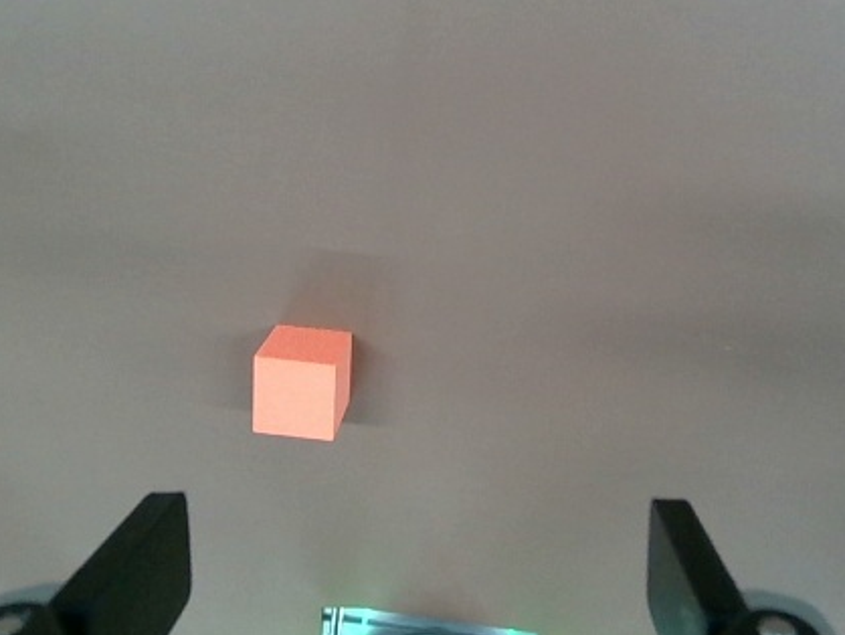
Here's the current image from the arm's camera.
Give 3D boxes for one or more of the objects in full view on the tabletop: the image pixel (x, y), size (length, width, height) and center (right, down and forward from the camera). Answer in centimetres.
1. orange cube: [300, 375]; [6.8, 6.7, 5.8]; [-8.6, 4.4, 61.3] cm

